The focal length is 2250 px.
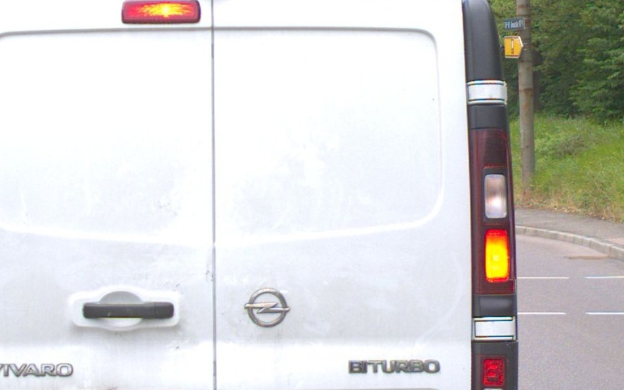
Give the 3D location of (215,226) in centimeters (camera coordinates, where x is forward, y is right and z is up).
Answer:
(654, -28, -9)

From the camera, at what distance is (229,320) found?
6559 millimetres

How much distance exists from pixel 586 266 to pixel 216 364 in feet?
59.8

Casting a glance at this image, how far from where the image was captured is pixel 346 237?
6563 mm

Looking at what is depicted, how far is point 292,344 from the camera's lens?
6580 mm

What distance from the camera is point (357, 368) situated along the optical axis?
6.60 m

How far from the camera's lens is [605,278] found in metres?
22.3

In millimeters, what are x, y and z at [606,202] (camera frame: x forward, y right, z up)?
(33051, 4319, -109)

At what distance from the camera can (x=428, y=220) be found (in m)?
6.61

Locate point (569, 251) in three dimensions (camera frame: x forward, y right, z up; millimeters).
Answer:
(27002, 3091, -669)

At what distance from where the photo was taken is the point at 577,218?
33007 millimetres

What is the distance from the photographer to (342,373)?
656cm

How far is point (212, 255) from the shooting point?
657 centimetres
